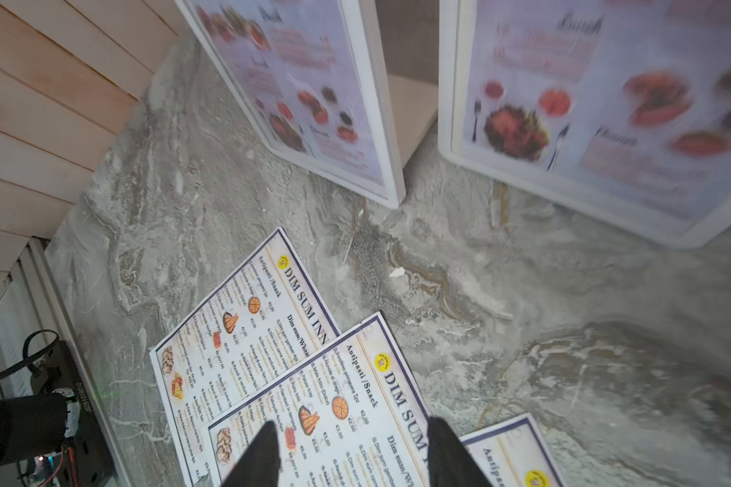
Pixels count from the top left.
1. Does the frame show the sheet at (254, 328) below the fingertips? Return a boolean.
False
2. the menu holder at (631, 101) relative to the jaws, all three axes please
13.3 centimetres right, 8.4 centimetres up, 10.7 centimetres forward
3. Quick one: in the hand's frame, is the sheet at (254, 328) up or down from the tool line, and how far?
10.3 centimetres down
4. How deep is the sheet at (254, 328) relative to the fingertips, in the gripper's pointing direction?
18.0 centimetres
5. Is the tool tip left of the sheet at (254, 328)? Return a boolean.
False
